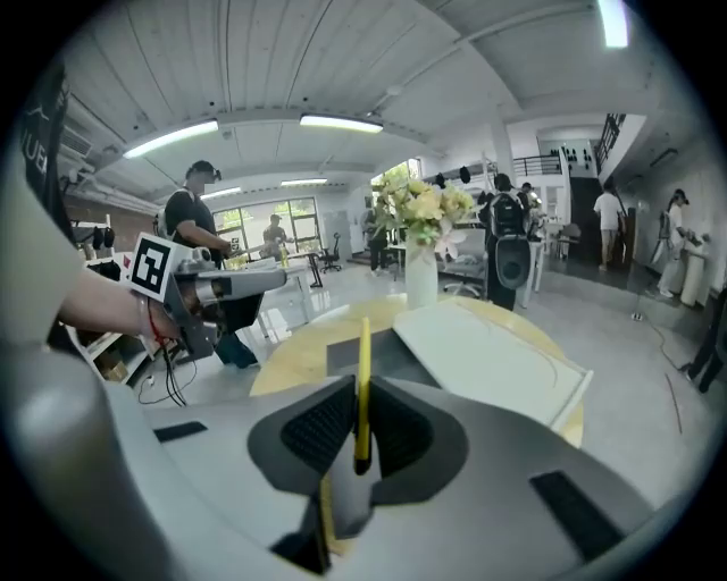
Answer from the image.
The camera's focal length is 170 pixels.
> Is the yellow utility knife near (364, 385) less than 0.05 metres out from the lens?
no
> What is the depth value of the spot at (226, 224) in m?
3.90
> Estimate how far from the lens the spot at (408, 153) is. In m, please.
3.21
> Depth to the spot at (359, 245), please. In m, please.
5.12
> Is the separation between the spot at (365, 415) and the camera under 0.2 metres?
yes
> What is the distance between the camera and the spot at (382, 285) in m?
3.13
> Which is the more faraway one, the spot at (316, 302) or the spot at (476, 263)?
spot at (316, 302)
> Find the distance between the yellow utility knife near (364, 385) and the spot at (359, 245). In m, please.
5.24
